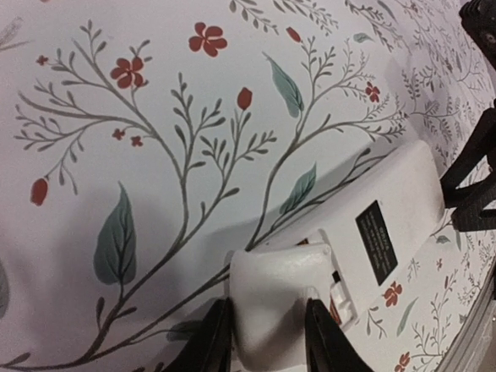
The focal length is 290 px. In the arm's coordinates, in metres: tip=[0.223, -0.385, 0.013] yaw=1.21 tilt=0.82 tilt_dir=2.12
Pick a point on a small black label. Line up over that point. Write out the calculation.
Small black label: pixel (370, 223)
Spot straight below the gripper: (268, 313)
Error right in the image: about 0.048 m
Error up in the image: about 0.031 m
Image right, in the arm's axes = (cos(yaw), sin(yaw)) = (cos(1.21), sin(1.21)) = (0.353, 0.936)
Image up, in the arm's axes = (-sin(yaw), cos(yaw)) = (-0.936, 0.353)
Move = error right * image right + error up * image up = 0.048 * (0.353, 0.936) + 0.031 * (-0.936, 0.353) = (-0.012, 0.056) m
Goal = tip + move = (0.223, -0.385) + (-0.012, 0.056) = (0.211, -0.329) m
Length of the move = sqrt((-0.012)^2 + 0.056^2) = 0.057 m
Lined up before moving (within 0.02 m)? 0.057 >= 0.02, so no
